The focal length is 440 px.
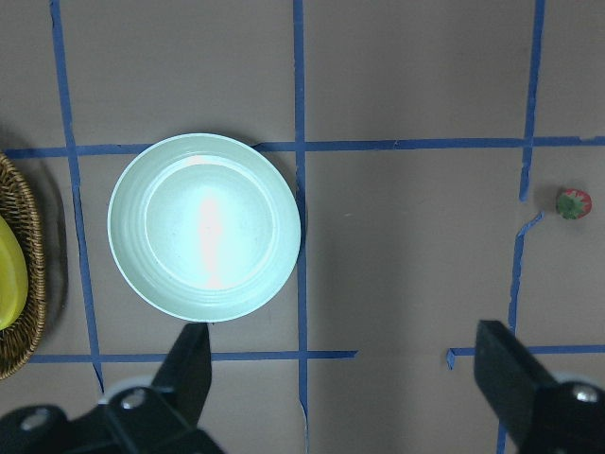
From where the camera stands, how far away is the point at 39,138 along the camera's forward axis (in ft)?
1.492

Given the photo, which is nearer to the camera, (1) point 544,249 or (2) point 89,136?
(2) point 89,136

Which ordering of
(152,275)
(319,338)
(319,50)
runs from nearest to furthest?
(319,50), (152,275), (319,338)

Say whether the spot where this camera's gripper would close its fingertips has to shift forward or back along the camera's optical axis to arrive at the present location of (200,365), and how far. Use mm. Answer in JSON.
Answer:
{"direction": "back", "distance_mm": 25}

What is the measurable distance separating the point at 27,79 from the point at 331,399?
47.5 cm

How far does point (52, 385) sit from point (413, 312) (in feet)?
1.401

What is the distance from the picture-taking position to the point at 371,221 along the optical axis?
47.7 centimetres

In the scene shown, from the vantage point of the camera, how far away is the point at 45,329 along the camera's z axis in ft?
1.638

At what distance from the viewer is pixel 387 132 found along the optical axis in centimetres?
45.8

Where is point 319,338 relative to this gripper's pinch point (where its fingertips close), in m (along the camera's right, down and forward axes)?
(-0.001, 0.090, 0.346)

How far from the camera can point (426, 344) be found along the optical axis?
20.02 inches

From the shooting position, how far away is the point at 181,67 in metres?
0.442

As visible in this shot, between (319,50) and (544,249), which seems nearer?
(319,50)

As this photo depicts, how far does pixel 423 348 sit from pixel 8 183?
0.478 metres

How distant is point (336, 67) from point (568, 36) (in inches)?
9.25

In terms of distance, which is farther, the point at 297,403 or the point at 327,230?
the point at 297,403

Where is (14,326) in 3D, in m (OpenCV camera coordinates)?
(-0.324, 0.111, 0.483)

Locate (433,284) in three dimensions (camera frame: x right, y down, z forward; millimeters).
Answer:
(137, 66, 493)

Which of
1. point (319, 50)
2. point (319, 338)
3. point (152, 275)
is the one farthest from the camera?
point (319, 338)

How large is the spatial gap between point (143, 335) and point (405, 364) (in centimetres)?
30.2

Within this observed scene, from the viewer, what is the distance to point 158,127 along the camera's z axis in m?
0.454

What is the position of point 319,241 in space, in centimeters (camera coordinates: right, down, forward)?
(1.0, 1.8, 48.1)

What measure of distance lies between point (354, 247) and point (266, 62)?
212 millimetres

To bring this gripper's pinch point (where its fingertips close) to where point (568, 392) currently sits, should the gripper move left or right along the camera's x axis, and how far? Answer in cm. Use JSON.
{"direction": "right", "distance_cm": 4.6}

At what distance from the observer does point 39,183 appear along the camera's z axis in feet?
1.523

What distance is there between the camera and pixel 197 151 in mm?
448

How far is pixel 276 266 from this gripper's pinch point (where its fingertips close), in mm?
317
